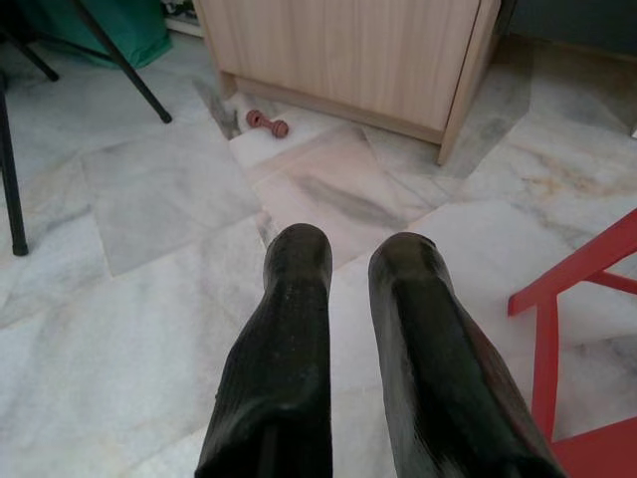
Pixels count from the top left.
What depth does the camera see the surface at (11,412) at? (in cm) Format: JSON
Answer: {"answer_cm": 60.8}
The surface at (331,17) is how far from the camera? (in cm) Format: JSON
Answer: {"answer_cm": 69.1}
Range to the surface at (58,439)? (in cm) Format: JSON
Answer: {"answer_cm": 58.6}
